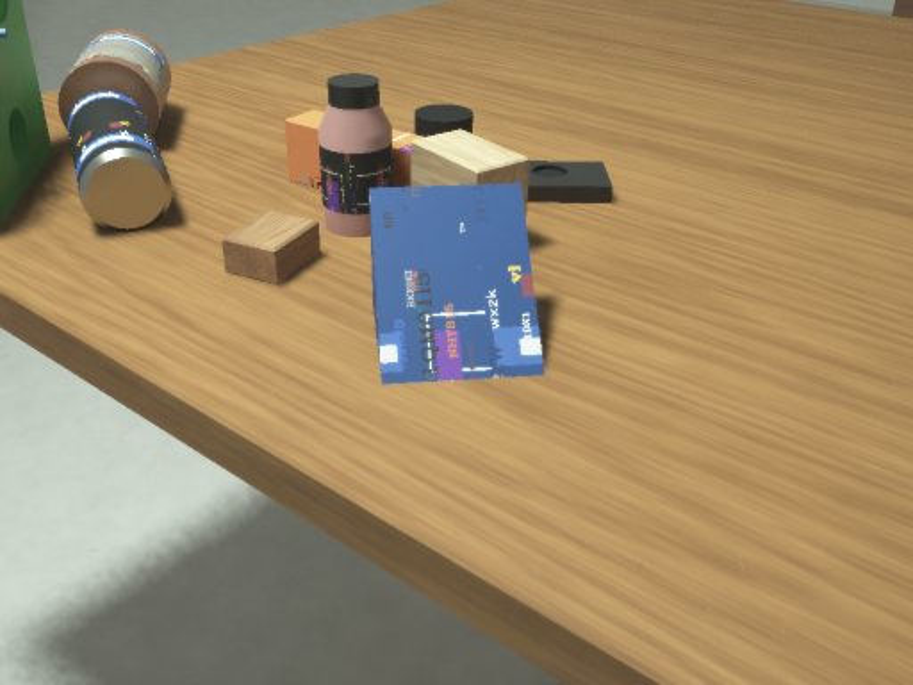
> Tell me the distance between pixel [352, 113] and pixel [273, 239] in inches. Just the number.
3.5
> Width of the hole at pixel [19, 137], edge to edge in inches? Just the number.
1.5
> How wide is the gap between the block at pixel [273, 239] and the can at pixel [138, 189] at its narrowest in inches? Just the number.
2.6
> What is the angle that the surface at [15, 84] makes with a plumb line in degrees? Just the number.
0
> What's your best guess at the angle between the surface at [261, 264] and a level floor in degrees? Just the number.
90
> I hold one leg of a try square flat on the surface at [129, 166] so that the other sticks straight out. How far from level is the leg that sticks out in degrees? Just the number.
1
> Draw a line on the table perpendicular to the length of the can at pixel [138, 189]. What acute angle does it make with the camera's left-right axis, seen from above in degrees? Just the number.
22
